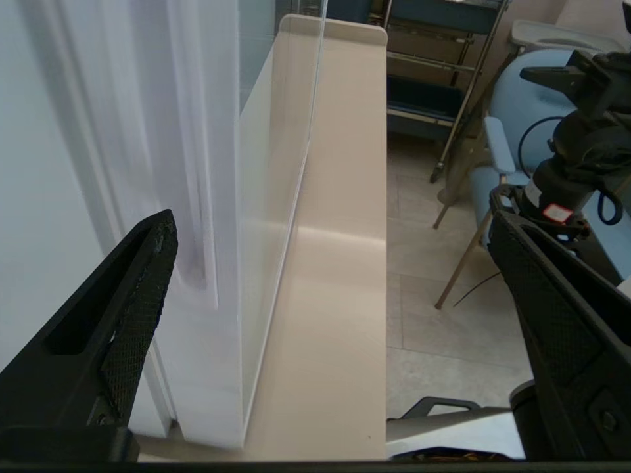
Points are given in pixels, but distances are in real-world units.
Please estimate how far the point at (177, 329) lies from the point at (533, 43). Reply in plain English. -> Close to 73.0 inches.
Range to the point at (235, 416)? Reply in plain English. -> That's 9.8 inches.
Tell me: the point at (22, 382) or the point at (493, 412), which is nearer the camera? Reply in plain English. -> It's the point at (22, 382).
